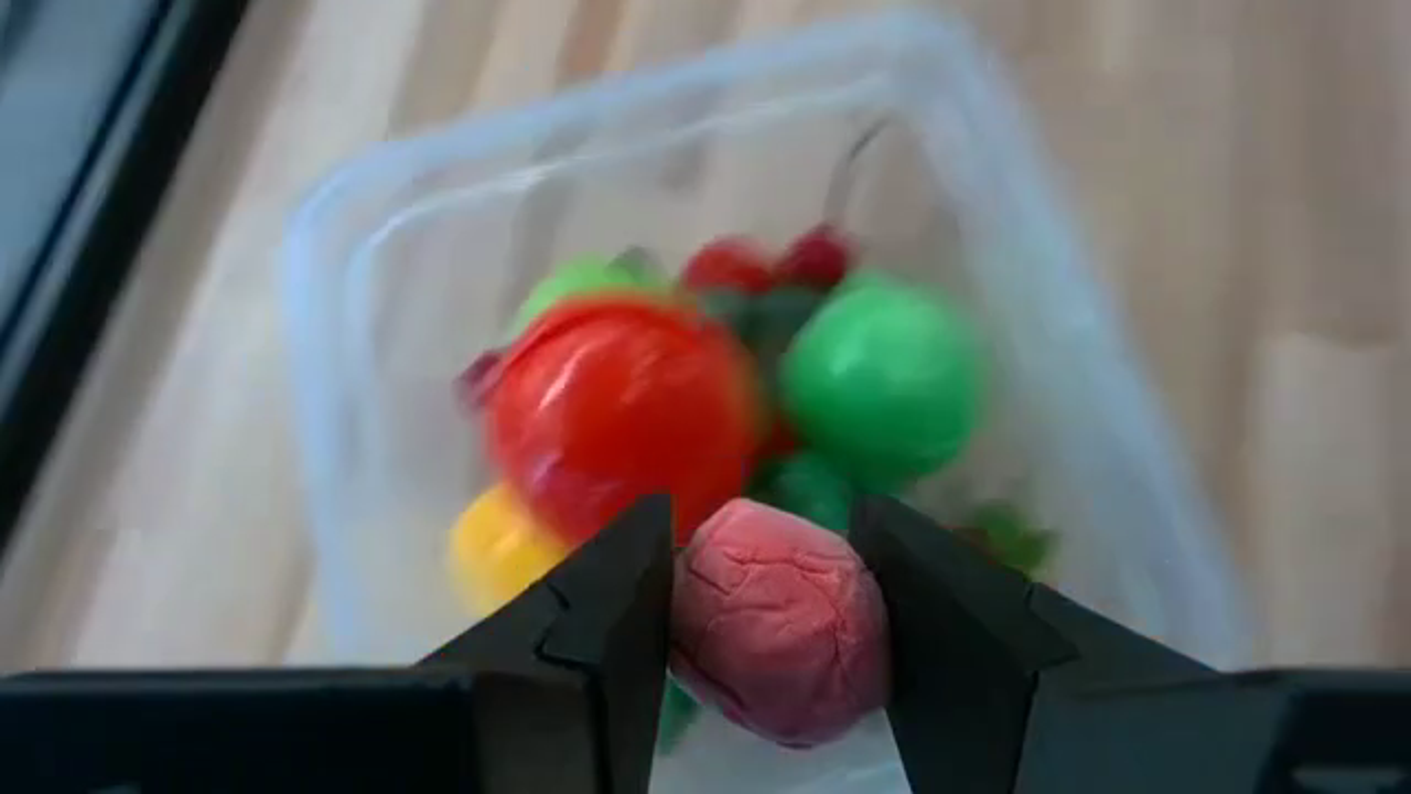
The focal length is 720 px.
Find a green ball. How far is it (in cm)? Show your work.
Location: (878, 373)
Edges: (811, 318), (963, 443)
Size in the image = √((963 − 811)² + (443 − 318)²) = 197 px
Actual size ≈ 4.8 cm
Depth = focal length × actual size ÷ size in the image = 720 × 4.8 ÷ 197 = 17.5 cm
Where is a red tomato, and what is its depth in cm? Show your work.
Location: (625, 400)
Edges: (488, 421), (757, 421)
Size in the image = 757 − 488 = 269 px
Actual size ≈ 5.5 cm
Depth = focal length × actual size ÷ size in the image = 720 × 5.5 ÷ 269 = 14.7 cm
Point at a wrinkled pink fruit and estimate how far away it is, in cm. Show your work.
Location: (781, 647)
Edges: (677, 574), (890, 681)
Size in the image = √((890 − 677)² + (681 − 574)²) = 238 px
Actual size ≈ 2.9 cm
Depth = focal length × actual size ÷ size in the image = 720 × 2.9 ÷ 238 = 8.8 cm
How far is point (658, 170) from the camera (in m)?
0.24
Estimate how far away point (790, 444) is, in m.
0.18
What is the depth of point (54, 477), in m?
0.22
